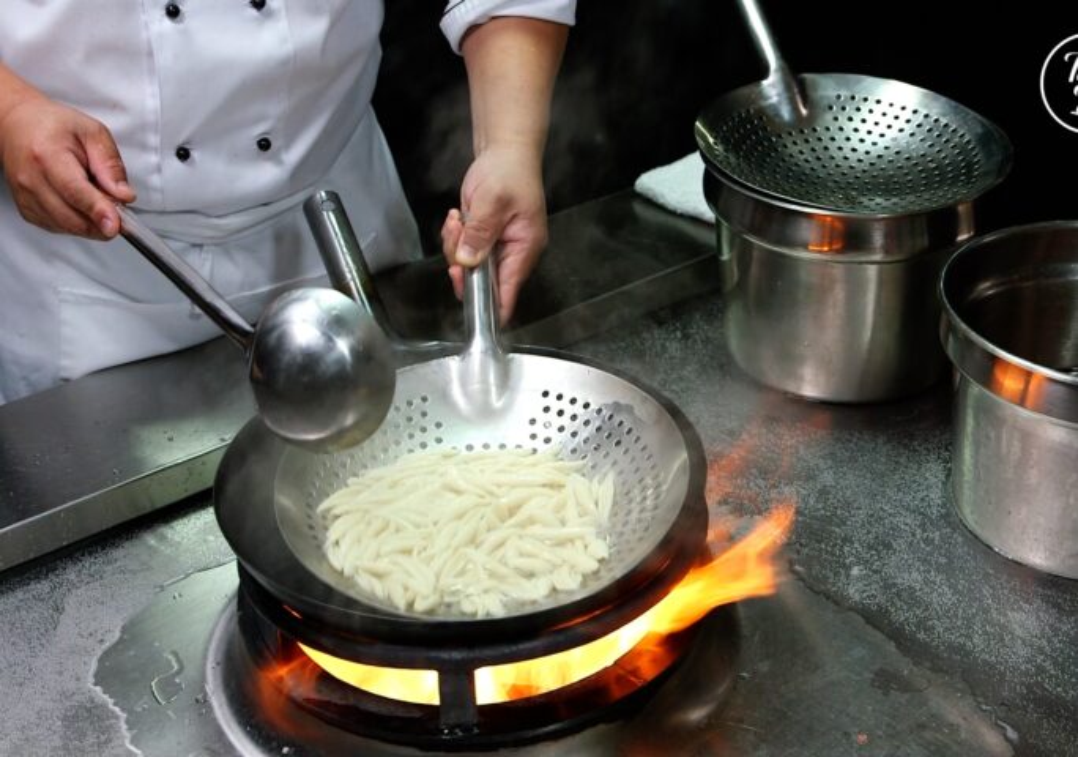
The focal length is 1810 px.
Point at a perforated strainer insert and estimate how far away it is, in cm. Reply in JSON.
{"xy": [517, 421], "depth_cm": 143.2}
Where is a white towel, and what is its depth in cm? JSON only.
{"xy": [678, 188], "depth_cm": 181.1}
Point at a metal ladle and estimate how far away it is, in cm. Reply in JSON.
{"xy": [293, 352], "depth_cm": 127.1}
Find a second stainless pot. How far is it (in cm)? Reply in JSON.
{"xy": [831, 294], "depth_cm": 148.5}
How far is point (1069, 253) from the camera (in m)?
1.420
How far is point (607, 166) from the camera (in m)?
2.266
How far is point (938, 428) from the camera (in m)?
1.534
